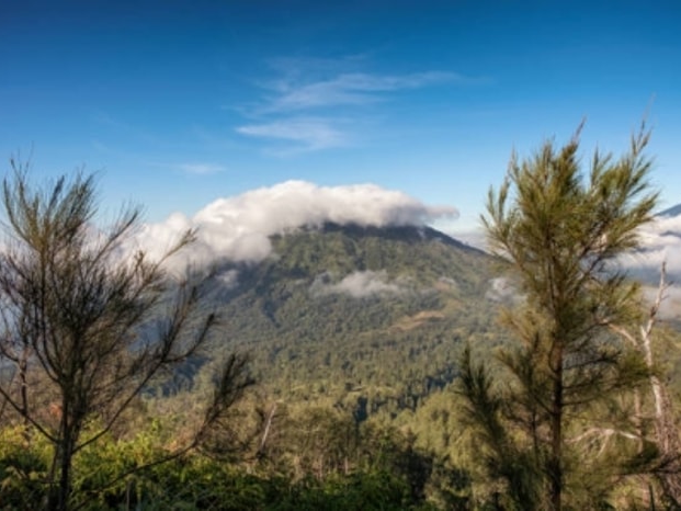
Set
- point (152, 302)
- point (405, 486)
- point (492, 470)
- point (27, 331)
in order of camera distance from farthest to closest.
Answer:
point (405, 486) → point (492, 470) → point (152, 302) → point (27, 331)

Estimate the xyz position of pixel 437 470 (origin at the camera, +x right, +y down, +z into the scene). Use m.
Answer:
(11.00, 24.55, 52.55)

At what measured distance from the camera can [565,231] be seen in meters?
5.48

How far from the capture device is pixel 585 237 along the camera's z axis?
5.54 meters

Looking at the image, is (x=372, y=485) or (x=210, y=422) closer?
(x=210, y=422)

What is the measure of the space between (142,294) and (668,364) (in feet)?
21.5

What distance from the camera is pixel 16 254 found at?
4058mm

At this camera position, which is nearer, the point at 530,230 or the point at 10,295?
the point at 10,295

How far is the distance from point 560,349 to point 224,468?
187 inches

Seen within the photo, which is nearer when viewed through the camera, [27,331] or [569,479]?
[27,331]

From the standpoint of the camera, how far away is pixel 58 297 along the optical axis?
4017mm

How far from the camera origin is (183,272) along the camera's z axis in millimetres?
5163

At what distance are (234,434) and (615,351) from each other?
4758 mm

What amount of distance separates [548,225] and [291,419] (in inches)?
1481

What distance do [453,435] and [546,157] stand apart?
7222 cm

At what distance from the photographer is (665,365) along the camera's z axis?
5.80m

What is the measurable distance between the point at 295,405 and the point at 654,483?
2343 inches

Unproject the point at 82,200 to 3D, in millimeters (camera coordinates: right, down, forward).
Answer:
(-2369, -509, 4255)

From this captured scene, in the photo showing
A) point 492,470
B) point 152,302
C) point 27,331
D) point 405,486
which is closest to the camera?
point 27,331

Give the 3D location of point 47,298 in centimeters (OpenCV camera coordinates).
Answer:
(-255, 38, 403)

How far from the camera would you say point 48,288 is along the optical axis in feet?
13.2

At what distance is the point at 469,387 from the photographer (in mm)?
6099

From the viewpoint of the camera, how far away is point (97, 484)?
5.68 metres
